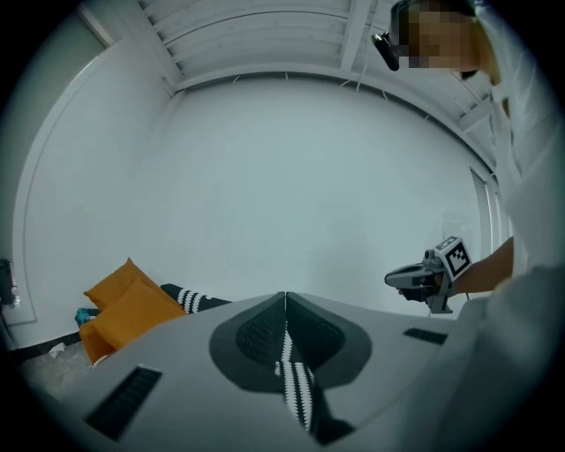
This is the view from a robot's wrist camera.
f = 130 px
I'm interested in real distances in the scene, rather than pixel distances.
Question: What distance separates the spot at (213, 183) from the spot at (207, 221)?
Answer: 27.4 cm.

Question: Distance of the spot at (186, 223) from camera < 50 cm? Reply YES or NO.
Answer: NO.

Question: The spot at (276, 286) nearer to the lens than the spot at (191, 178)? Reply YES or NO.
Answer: YES.

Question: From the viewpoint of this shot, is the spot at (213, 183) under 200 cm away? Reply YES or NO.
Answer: YES.

